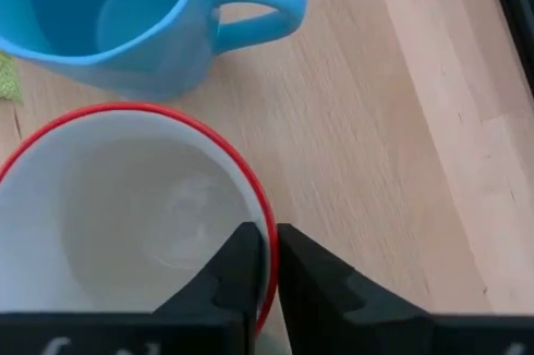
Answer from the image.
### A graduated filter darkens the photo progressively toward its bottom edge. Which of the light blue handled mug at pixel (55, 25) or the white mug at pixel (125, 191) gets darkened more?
The white mug.

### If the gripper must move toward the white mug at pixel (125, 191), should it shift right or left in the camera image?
Left.

